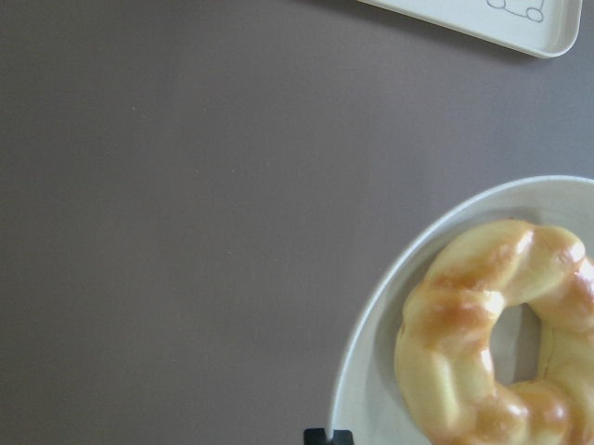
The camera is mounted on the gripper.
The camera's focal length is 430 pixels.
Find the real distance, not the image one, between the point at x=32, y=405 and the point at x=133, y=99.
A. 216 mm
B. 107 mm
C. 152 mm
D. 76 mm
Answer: A.
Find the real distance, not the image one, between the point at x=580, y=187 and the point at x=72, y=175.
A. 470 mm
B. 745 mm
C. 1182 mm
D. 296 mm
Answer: D.
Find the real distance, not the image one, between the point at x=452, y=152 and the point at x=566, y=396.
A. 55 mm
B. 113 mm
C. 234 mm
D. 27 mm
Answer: C.
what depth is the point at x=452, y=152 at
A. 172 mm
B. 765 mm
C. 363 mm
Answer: C.
